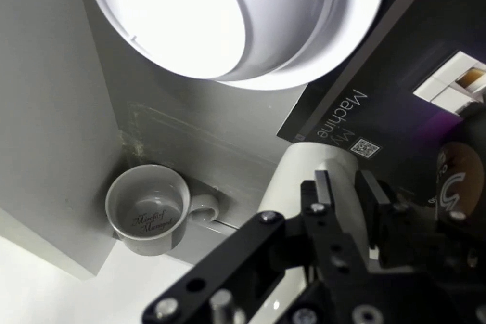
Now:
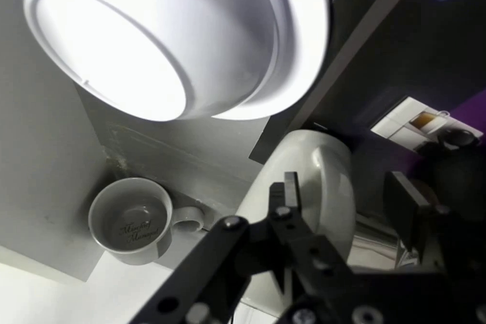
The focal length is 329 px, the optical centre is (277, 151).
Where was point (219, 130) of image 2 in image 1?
[248, 105]
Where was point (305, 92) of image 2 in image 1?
[350, 52]
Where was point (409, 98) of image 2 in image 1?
[460, 52]
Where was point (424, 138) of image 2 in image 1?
[468, 98]
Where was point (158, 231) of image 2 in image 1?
[172, 221]
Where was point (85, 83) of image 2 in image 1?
[132, 39]
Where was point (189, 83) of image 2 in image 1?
[250, 24]
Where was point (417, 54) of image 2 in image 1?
[476, 0]
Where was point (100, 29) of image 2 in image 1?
out of view
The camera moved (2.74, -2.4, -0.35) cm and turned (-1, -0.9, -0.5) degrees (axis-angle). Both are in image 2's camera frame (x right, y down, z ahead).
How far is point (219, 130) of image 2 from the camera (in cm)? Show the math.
Same point in image 1: (248, 105)
Lens distortion: small
With the camera's turn undone = (248, 105) rotated by (1, 0.9, 0.5) degrees = (254, 99)
Parallax in x = 254 - 219 = 35 px
Pixels from centre = 254 - 277 = -23 px
Depth = (focal length * move right - pixels from centre * move ahead) / parallax = (329 * 2.74 - (-23) * (-0.35)) / 35 = (901.46 - 8.05) / 35 = 893.41 / 35 = 25.5 cm
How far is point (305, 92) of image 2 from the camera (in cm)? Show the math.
Same point in image 1: (350, 52)
Lens distortion: small
With the camera's turn undone = (350, 52) rotated by (1, 0.9, 0.5) degrees = (357, 46)
Parallax in x = 357 - 305 = 52 px
Pixels from centre = 357 - 277 = 80 px
Depth = (focal length * move right - pixels from centre * move ahead) / parallax = (329 * 2.74 - 80 * (-0.35)) / 52 = (901.46 - (-28)) / 52 = 929.46 / 52 = 17.9 cm
